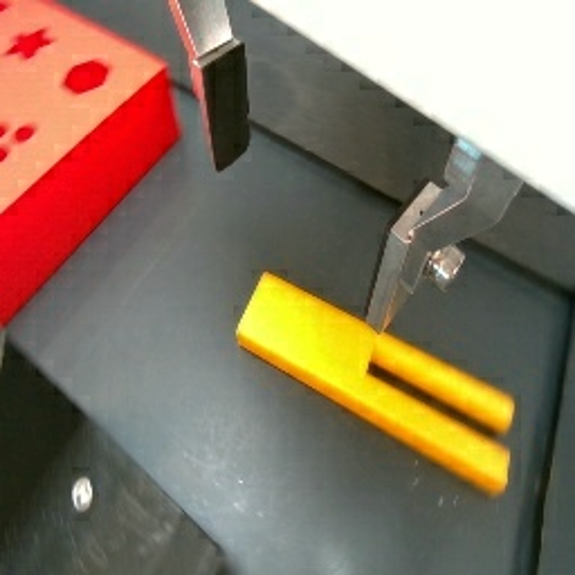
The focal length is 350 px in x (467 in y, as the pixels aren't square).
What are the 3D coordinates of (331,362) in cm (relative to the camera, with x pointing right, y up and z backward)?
(2.8, -3.1, -19.6)

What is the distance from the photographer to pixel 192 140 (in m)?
0.304

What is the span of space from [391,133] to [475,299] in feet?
0.343

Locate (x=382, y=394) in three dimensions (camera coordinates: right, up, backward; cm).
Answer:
(5.5, -4.3, -18.7)

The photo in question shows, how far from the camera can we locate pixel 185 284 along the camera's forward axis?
0.239 m

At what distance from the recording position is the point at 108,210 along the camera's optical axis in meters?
0.267

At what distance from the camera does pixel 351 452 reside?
189 mm

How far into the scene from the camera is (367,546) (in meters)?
0.170

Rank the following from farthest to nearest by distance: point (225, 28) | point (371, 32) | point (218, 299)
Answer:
point (218, 299)
point (225, 28)
point (371, 32)

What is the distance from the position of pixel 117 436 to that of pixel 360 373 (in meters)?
0.138

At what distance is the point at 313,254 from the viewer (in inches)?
9.76

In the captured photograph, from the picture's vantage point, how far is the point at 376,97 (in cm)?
25.6

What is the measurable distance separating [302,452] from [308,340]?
46 millimetres

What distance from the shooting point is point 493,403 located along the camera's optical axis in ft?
0.605

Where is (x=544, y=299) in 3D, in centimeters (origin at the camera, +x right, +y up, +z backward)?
(17.3, -0.6, -22.8)

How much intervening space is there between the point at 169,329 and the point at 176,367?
0.84 inches

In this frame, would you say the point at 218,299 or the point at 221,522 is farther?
the point at 218,299

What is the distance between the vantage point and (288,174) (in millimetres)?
283

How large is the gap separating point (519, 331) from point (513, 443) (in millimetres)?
57

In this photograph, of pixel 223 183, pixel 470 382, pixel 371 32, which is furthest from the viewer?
pixel 223 183

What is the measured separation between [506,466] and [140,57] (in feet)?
1.035

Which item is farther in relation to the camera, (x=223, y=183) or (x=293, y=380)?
(x=223, y=183)

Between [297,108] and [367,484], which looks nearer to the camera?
[367,484]
